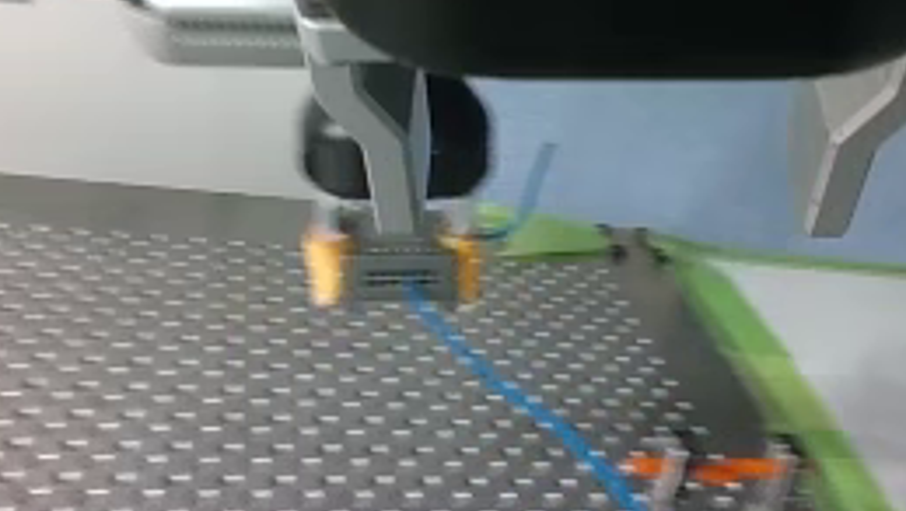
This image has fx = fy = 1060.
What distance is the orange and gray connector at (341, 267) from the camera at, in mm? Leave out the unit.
402
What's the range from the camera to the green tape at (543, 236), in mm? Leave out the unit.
681
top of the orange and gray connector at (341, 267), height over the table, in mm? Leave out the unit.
104
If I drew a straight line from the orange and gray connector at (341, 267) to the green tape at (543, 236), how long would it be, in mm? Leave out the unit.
290
